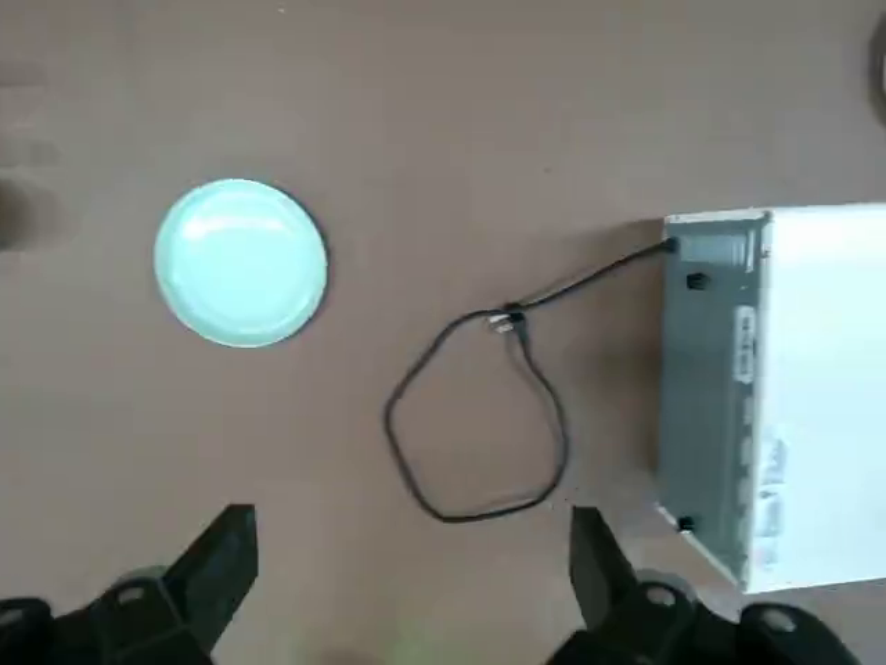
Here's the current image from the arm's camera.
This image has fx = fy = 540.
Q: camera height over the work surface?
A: 623 mm
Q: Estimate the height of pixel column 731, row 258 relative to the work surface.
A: 156 mm
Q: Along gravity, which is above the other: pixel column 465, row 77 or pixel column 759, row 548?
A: pixel column 759, row 548
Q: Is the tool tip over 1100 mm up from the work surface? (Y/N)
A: N
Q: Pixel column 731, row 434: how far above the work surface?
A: 169 mm
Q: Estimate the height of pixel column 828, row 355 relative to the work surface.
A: 201 mm
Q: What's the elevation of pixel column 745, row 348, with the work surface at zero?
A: 182 mm
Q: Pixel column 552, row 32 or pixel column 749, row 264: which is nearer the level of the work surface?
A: pixel column 552, row 32
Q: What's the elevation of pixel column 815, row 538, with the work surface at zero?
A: 204 mm
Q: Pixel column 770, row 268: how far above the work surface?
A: 200 mm
